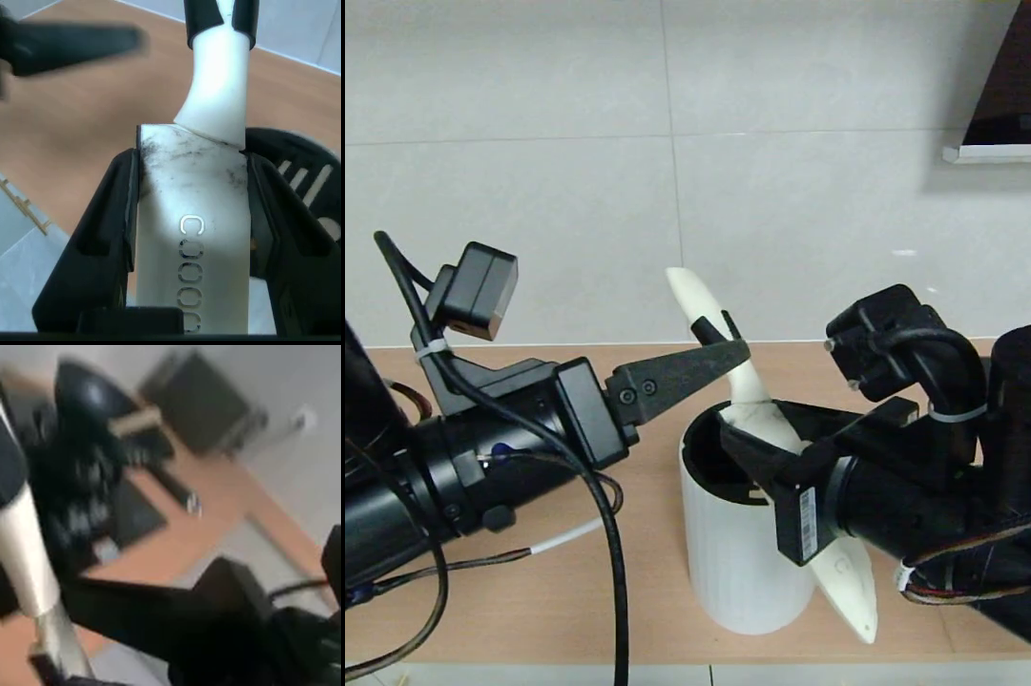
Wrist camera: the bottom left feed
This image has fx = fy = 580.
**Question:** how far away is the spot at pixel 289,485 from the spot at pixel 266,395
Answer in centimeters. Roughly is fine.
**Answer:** Roughly 33 cm.

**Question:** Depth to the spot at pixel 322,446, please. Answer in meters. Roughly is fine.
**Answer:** Roughly 2.14 m.

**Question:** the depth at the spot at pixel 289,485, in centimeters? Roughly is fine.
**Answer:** Roughly 214 cm.

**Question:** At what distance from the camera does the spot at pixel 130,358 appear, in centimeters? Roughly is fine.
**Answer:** Roughly 175 cm.

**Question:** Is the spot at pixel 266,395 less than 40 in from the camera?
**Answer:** No.

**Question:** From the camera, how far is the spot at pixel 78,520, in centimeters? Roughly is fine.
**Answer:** Roughly 97 cm.

